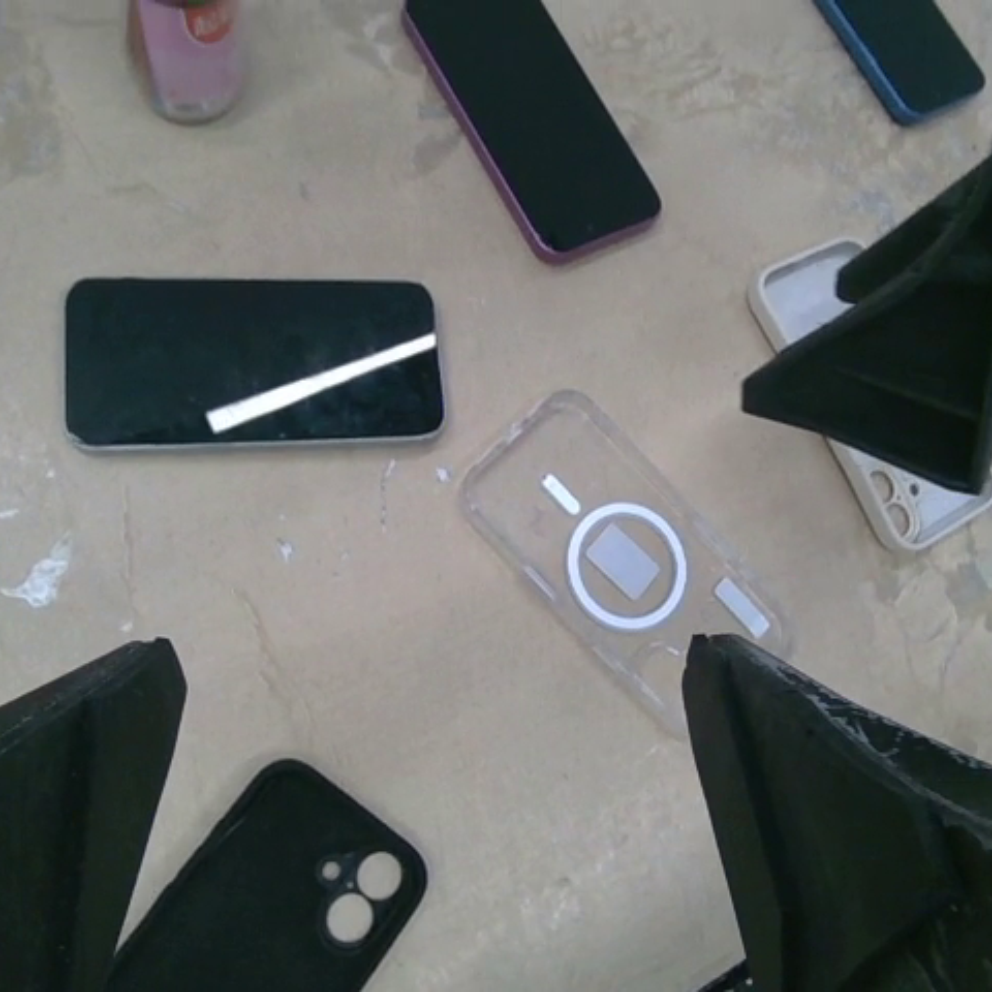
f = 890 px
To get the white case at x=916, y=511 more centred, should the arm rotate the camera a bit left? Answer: no
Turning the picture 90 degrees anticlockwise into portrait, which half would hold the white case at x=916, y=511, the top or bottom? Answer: top
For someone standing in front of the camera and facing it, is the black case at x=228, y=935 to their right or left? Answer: right
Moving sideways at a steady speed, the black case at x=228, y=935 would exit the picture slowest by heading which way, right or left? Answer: right
